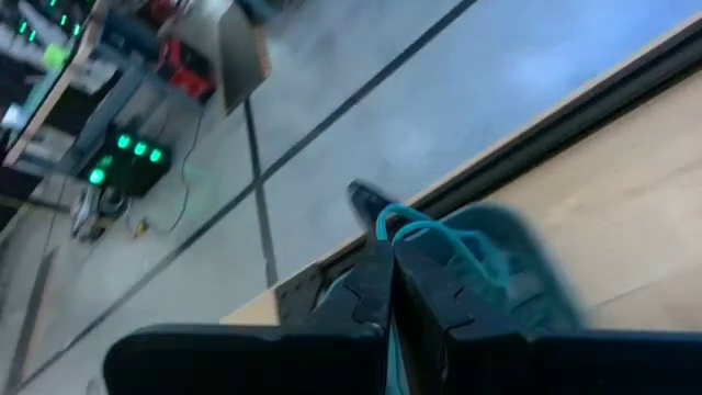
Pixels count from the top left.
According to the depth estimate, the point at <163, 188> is 2.55 meters from the camera.
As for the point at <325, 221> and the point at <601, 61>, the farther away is the point at <325, 221>.
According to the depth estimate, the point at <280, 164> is 1.83 meters from the camera.
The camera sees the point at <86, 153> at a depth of 2.46 meters.
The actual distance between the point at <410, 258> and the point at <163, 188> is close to 2.82 meters.
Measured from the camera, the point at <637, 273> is 0.20 meters away.
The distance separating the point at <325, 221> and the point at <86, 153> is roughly 2.05 meters.
